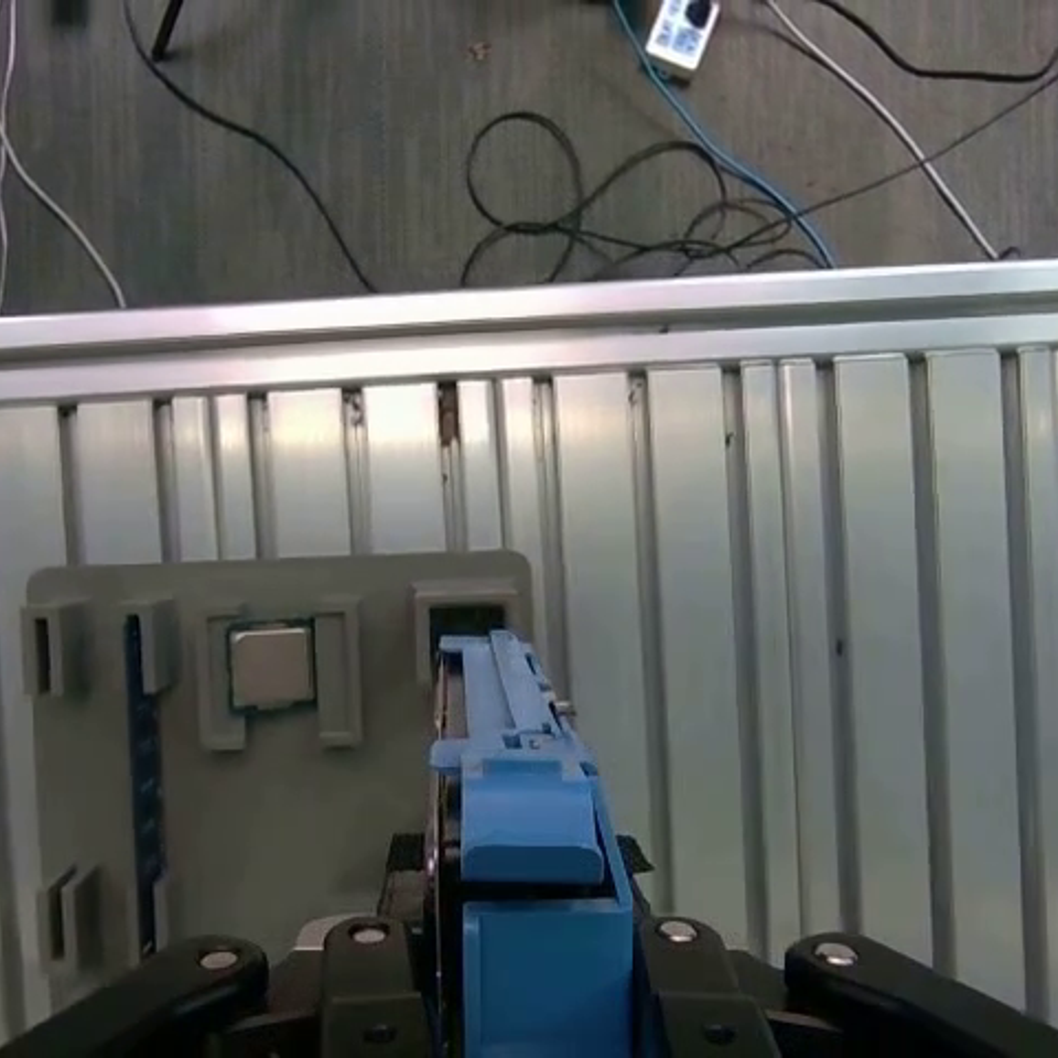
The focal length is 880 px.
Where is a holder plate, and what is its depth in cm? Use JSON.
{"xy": [104, 882], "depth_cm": 35.9}
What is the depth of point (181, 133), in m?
1.20
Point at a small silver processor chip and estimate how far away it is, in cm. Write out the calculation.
Position in the image: (274, 662)
Opposite edges: (269, 624), (274, 708)
Apparent size = sqrt((274 - 269)**2 + (708 - 624)**2) = 84 px
Real size ~ 3.4 cm
Depth = focal length * real size / apparent size = 880 * 3.4 / 84 = 35.6 cm
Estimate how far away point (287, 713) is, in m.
0.36
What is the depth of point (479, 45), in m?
1.20
